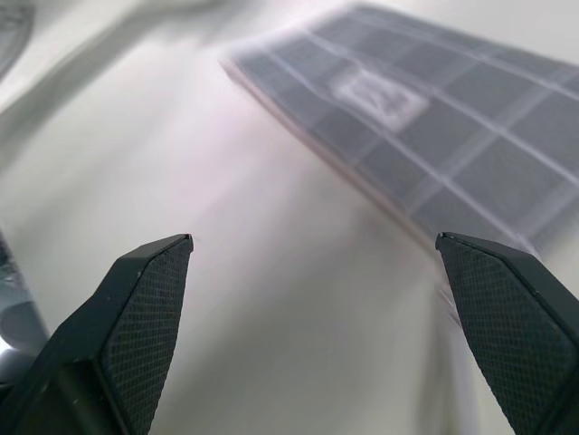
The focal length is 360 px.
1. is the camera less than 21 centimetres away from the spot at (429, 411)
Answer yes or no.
Yes
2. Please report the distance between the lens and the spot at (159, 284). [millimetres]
It's roughly 78 millimetres from the lens.
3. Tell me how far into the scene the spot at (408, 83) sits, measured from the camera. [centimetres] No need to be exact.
21 centimetres.
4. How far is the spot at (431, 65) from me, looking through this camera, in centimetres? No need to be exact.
Roughly 21 centimetres.
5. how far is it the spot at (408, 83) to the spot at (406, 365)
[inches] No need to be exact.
About 6 inches apart.
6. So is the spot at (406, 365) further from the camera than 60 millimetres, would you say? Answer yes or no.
Yes
